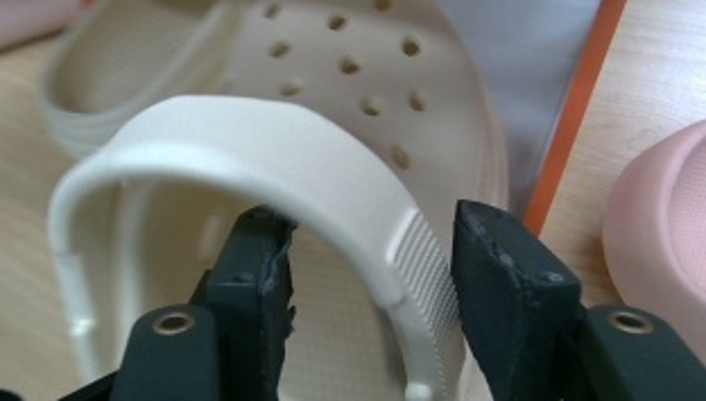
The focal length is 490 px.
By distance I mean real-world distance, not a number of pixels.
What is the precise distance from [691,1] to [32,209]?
361 millimetres

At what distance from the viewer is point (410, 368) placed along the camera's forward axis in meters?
0.092

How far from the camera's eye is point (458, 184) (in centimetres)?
16.5

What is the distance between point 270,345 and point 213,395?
2.0cm

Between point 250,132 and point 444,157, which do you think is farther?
point 444,157

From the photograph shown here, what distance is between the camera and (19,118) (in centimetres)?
28.9

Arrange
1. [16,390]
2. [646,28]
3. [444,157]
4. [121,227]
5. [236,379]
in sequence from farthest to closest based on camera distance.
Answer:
1. [646,28]
2. [16,390]
3. [444,157]
4. [121,227]
5. [236,379]

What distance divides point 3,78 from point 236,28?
0.699 ft

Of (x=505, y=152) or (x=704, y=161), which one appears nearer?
(x=704, y=161)

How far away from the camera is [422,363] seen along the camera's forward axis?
0.300ft

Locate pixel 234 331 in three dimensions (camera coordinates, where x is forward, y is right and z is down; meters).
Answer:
(0.073, -0.018, 0.020)

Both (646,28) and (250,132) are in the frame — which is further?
(646,28)

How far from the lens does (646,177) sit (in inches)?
6.53

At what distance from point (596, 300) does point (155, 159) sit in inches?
6.50

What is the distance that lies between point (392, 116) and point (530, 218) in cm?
6.3

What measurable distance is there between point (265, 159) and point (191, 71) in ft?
0.429

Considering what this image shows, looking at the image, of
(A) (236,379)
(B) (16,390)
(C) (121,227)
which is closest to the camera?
(A) (236,379)

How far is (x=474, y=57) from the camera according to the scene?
0.822 ft

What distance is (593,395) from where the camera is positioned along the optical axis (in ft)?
0.225

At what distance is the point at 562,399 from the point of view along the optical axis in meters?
0.076

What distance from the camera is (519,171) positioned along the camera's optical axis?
208mm

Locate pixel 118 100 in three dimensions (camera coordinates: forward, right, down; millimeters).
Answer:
(224, -109, -46)

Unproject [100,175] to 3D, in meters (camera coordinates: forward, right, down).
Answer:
(0.093, -0.049, -0.005)
